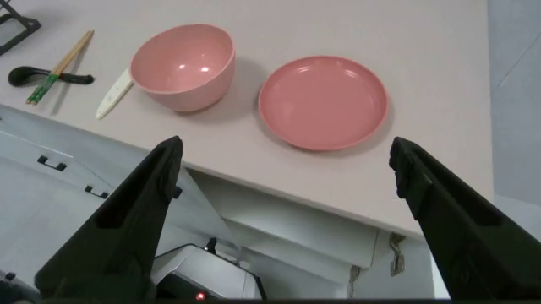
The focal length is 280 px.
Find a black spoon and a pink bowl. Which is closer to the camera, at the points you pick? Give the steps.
Black spoon: pixel (20, 77), depth: about 48.4 cm
Pink bowl: pixel (181, 65), depth: about 42.8 cm
Comparison: 42.8 < 48.4
Closer: pink bowl
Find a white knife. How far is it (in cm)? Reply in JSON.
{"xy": [113, 93], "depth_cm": 44.1}
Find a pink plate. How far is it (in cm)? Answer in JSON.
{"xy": [322, 100], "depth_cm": 38.8}
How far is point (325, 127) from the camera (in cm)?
36.5
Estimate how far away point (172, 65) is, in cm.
42.4
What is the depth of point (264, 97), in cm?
38.2
